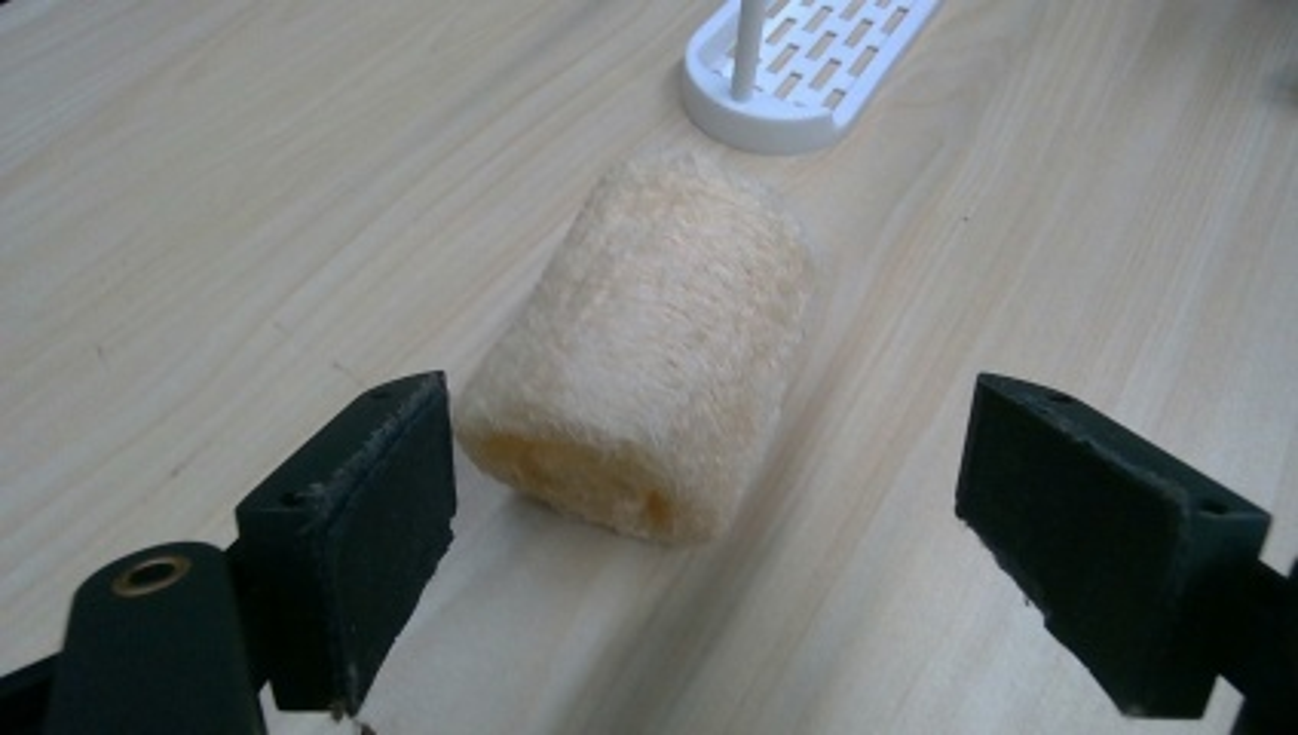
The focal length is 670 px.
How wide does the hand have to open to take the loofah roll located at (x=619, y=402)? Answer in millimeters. 59 mm
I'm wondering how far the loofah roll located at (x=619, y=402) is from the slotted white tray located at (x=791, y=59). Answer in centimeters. 20.0 cm
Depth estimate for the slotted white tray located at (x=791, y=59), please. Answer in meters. 0.260 m
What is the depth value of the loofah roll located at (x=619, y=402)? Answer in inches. 4.7 in
